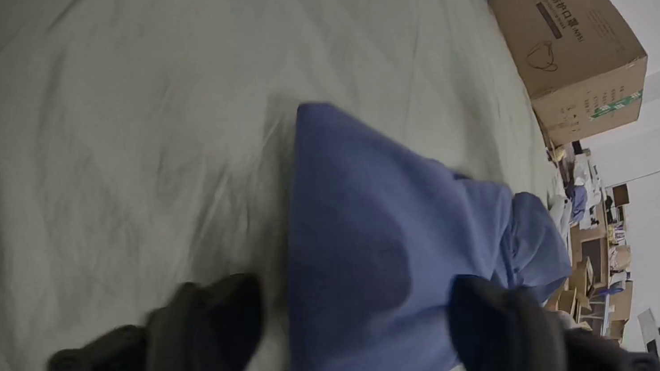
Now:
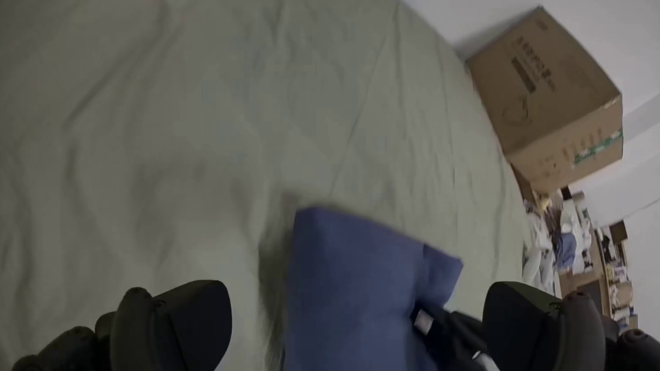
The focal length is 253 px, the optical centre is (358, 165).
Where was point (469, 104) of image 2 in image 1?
[498, 42]
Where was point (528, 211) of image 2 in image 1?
[549, 158]
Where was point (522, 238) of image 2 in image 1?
[547, 183]
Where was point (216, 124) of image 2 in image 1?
[268, 15]
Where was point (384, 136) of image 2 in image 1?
[442, 57]
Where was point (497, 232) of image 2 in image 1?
[531, 174]
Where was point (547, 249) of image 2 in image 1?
[565, 198]
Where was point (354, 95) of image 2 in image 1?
[408, 9]
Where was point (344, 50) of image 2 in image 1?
out of view
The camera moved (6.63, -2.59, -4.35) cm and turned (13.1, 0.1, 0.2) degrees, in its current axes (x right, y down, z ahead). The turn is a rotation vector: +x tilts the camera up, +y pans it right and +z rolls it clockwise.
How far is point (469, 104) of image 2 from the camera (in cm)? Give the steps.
In image 1: (498, 42)
Lens distortion: too large to triangulate
Estimated depth ≈ 74.3 cm
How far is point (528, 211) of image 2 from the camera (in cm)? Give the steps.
In image 1: (549, 158)
Lens distortion: too large to triangulate
Estimated depth ≈ 75.8 cm
